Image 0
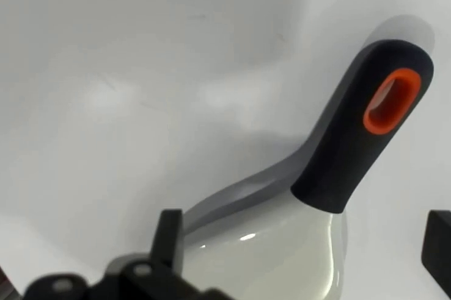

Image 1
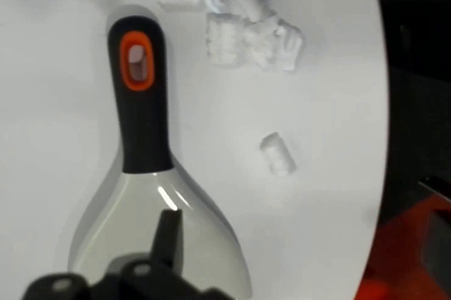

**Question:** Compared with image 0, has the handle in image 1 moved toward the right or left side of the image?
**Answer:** Left

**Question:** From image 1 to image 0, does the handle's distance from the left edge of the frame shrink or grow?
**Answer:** Grow

